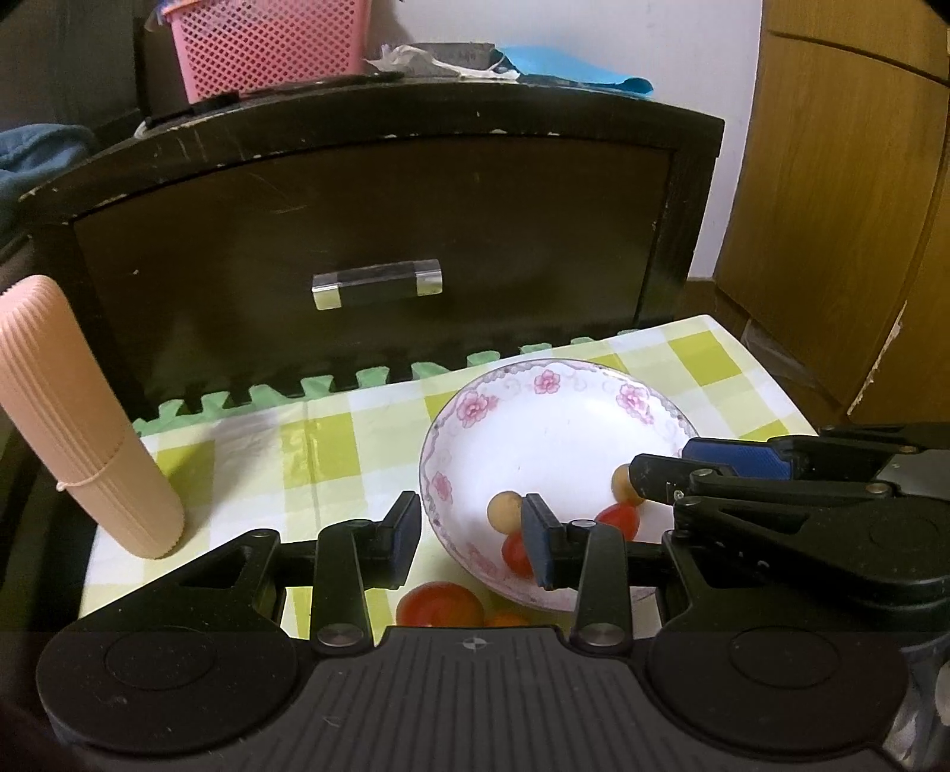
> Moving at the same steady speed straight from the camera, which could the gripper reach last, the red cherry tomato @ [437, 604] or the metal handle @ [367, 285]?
The metal handle.
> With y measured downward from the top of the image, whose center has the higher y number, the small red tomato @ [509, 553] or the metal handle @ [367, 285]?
The small red tomato.
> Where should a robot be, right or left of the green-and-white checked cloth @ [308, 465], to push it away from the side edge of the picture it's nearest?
Left.
